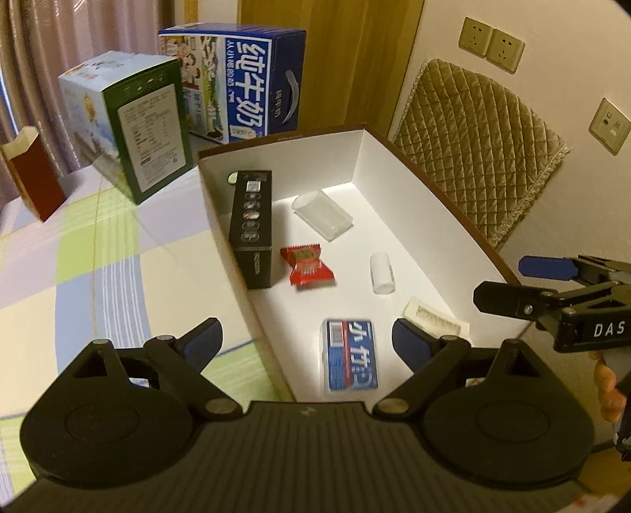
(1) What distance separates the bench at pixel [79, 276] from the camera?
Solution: roughly 31.7 centimeters
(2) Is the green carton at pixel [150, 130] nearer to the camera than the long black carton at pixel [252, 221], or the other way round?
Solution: the long black carton
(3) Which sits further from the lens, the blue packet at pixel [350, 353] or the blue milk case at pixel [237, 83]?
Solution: the blue milk case
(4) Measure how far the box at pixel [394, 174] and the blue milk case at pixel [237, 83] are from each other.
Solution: roughly 27.9 centimeters
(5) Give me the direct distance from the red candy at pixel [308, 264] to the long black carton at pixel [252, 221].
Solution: roughly 8.0 centimeters
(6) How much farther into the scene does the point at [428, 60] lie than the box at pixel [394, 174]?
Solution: roughly 22.0 centimeters
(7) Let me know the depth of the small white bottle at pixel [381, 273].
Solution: roughly 34.7 centimeters
